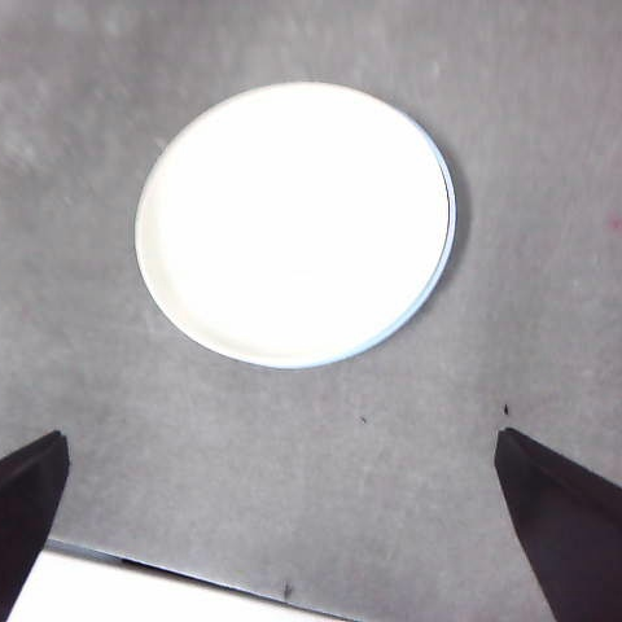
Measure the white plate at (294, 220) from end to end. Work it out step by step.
Actual size ≈ 20.2 cm
Edges: (240, 359), (349, 89)
Size in pixels = √((349 − 240)² + (359 − 89)²) = 291 px
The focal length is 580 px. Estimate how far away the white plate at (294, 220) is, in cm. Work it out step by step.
Distance from the camera = focal length × actual size / size in pixels = 580 × 20.2 / 291 = 40.3 cm
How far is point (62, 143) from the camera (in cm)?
48.6
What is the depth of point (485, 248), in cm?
37.2
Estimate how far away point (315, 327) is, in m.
0.378
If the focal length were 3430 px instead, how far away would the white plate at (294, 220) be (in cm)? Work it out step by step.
Distance from the camera = focal length × actual size / size in pixels = 3430 × 20.2 / 291 = 238.1 cm
